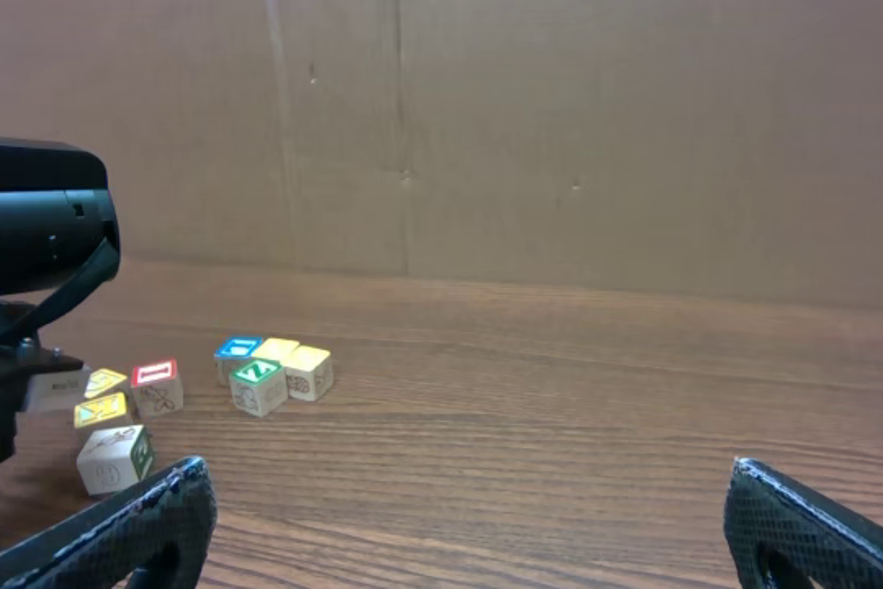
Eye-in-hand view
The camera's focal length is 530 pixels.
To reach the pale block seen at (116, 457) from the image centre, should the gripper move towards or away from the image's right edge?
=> away from
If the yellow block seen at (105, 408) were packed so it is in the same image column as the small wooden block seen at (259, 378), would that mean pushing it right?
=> yes
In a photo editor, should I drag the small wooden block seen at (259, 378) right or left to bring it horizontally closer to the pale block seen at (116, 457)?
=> left
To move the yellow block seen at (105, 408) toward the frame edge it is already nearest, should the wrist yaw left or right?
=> right
